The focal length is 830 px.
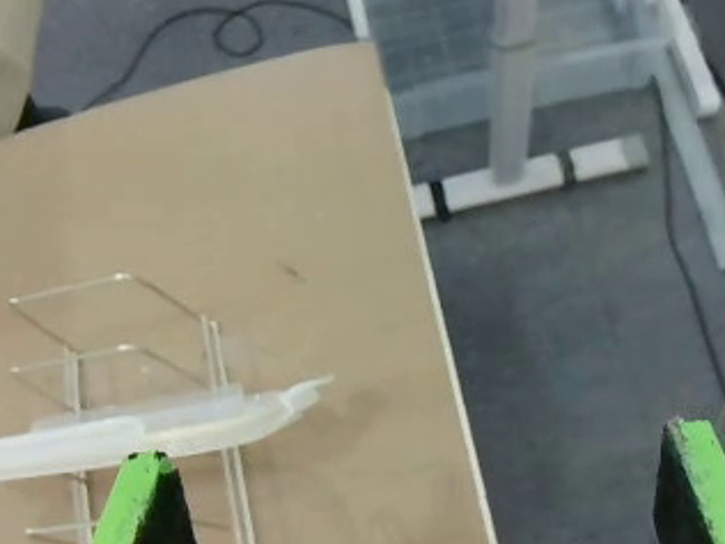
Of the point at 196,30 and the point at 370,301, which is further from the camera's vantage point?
the point at 196,30

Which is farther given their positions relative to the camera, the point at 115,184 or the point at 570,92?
the point at 570,92

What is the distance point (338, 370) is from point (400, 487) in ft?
0.227

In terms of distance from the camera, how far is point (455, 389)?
421 millimetres

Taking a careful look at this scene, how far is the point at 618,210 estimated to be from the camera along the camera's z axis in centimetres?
137.6

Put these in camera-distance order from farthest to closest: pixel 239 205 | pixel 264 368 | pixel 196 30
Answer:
pixel 196 30, pixel 239 205, pixel 264 368

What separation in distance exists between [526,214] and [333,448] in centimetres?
103.5

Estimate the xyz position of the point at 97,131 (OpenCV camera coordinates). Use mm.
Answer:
(-169, -88, 509)

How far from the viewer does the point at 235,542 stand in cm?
41.2

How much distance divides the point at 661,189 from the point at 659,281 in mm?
171

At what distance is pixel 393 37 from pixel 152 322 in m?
1.116

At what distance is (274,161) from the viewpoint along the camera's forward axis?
0.483m

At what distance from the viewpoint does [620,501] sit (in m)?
1.207

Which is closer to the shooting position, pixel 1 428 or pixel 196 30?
pixel 1 428

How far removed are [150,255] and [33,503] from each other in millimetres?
157

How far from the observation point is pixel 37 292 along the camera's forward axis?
18.84 inches

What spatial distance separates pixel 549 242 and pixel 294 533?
1041 mm

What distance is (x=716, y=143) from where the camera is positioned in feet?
4.565

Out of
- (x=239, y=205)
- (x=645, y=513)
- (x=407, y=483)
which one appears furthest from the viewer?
(x=645, y=513)

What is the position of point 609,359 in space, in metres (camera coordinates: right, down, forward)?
(0.391, 0.140, 1.288)

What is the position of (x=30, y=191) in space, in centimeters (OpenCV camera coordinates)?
(-21.2, -5.1, 50.3)

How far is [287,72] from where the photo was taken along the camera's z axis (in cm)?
50.1

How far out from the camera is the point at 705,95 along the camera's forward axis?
1381 millimetres
